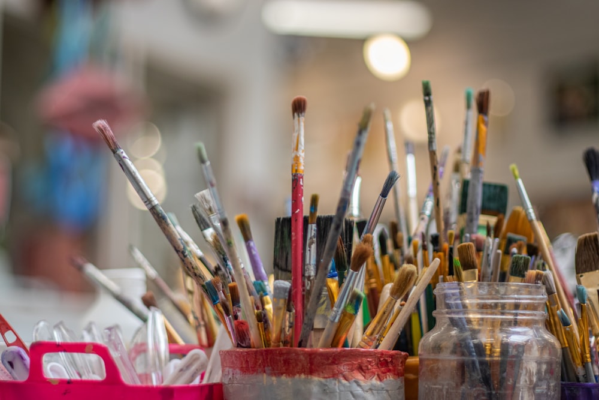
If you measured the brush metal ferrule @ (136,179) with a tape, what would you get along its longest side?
49 millimeters
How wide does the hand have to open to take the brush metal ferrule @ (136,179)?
9 millimeters
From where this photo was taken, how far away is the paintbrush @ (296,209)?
734 millimeters
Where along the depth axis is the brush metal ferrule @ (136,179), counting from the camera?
731 millimeters
